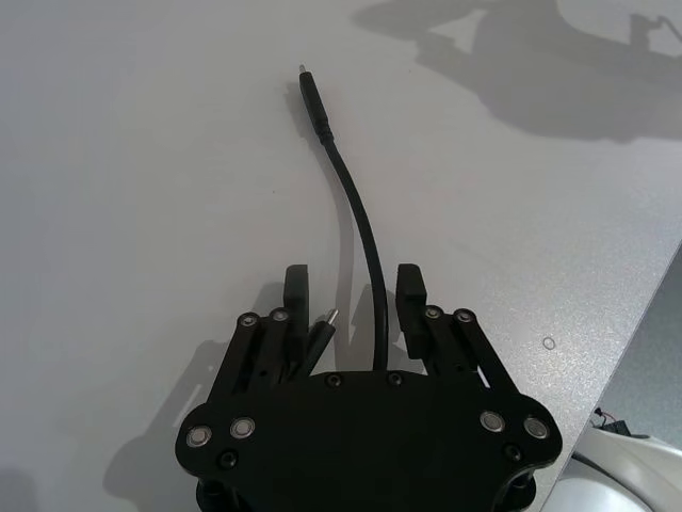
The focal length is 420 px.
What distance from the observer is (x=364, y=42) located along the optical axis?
0.743ft

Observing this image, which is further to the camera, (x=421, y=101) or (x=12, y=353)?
(x=421, y=101)

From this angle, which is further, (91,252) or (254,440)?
(91,252)

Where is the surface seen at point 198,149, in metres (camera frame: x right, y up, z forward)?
(-0.065, 0.050, 0.191)

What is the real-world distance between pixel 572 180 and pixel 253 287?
0.514ft

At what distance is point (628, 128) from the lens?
215 mm

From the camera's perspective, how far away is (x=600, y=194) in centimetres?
19.7

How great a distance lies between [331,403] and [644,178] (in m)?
0.195

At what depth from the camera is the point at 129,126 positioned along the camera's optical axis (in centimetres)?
19.3

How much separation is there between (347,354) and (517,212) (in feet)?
0.330

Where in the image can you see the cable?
(361, 218)

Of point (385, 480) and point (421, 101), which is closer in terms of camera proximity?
point (385, 480)

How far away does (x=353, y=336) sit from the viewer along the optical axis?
0.161 m

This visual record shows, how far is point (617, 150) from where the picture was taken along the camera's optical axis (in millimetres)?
209

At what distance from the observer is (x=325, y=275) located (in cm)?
17.0

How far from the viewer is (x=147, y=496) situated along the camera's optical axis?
0.135m

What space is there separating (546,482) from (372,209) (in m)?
0.125

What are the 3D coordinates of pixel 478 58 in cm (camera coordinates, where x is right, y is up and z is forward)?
(7.5, 11.1, 22.8)
